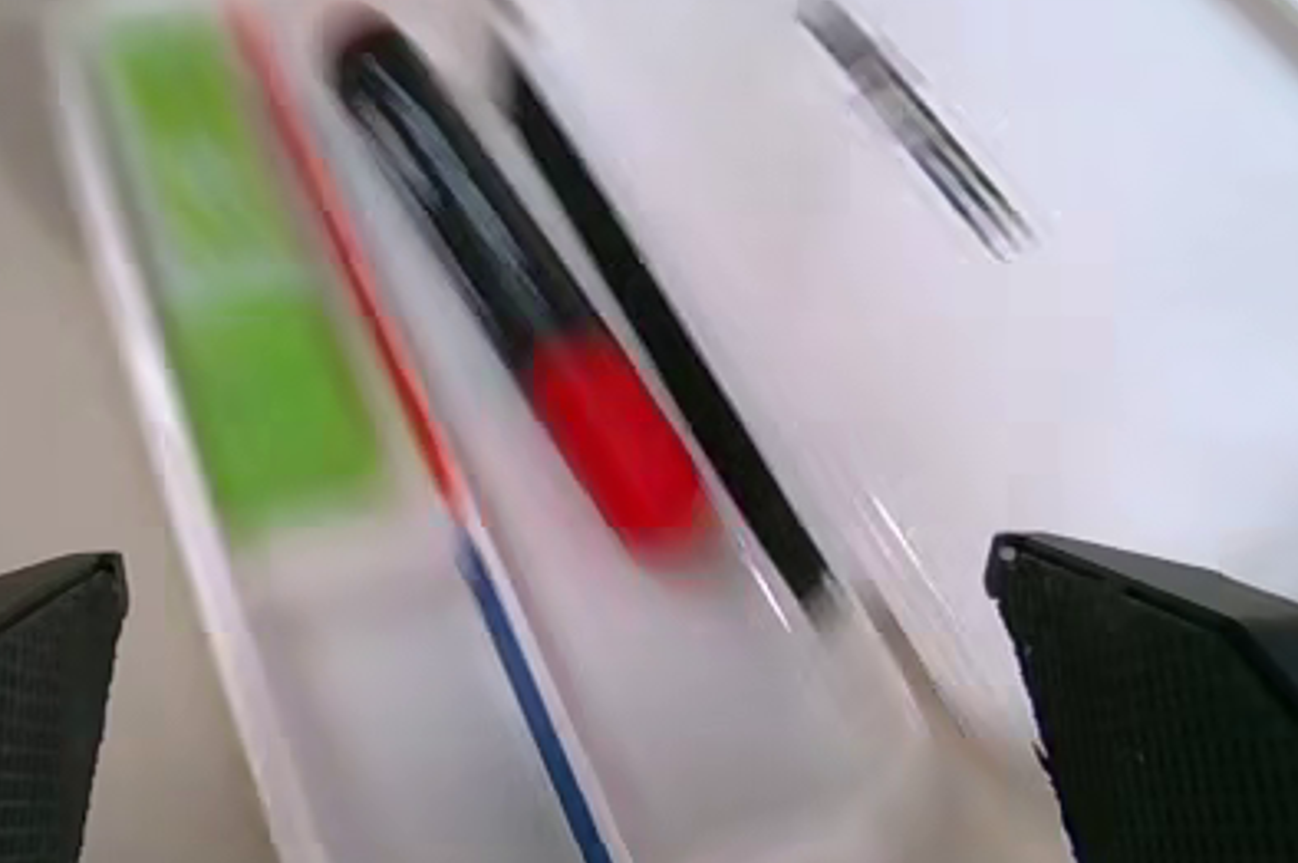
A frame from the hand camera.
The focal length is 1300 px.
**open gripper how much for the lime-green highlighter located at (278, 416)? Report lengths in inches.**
1.1 inches

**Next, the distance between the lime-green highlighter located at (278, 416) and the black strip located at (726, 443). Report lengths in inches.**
3.0 inches

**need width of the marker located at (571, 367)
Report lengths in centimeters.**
1.8 centimeters

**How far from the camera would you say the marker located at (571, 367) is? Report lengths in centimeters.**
22.0 centimeters

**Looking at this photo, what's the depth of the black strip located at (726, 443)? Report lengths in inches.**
8.7 inches

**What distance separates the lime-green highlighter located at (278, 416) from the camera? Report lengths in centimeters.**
21.5 centimeters

